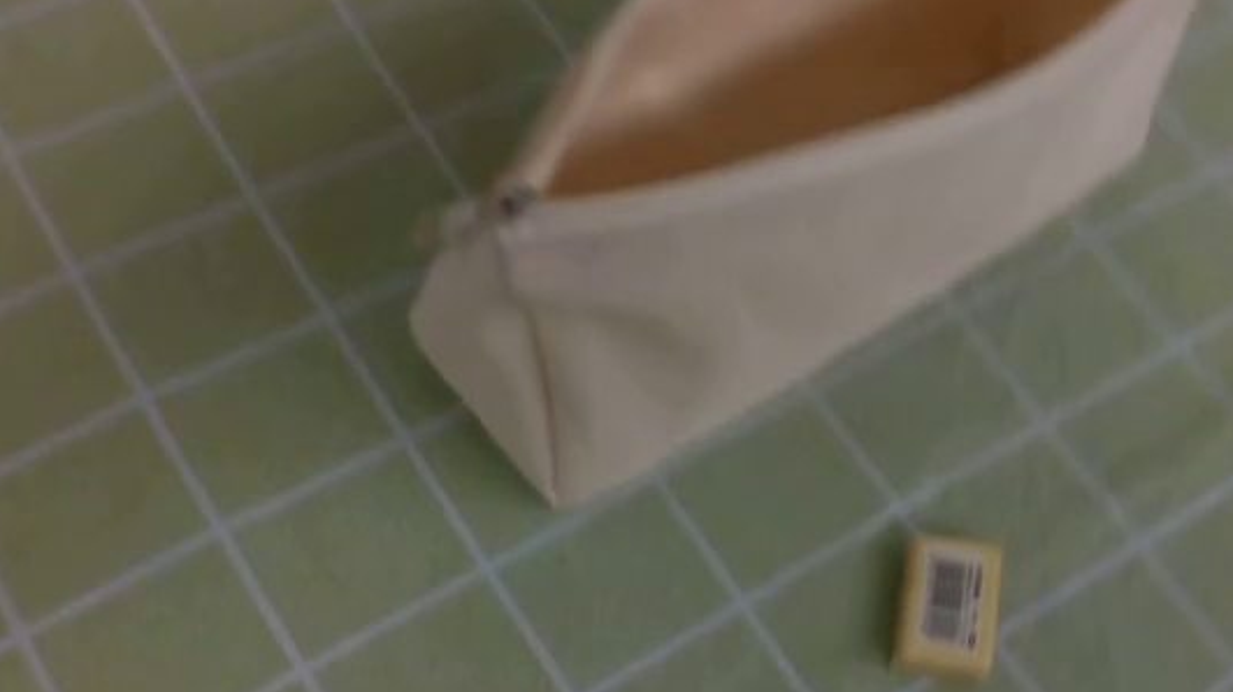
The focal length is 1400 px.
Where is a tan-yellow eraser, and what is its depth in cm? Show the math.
Pixel: (953, 572)
Edges: (942, 675), (957, 539)
Size in pixels = √((957 − 942)² + (675 − 539)²) = 137 px
True size ≈ 3.8 cm
Distance from the camera = focal length × true size / size in pixels = 1400 × 3.8 / 137 = 38.8 cm
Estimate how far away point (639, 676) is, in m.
0.355
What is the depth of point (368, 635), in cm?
35.2
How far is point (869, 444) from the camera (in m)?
0.388
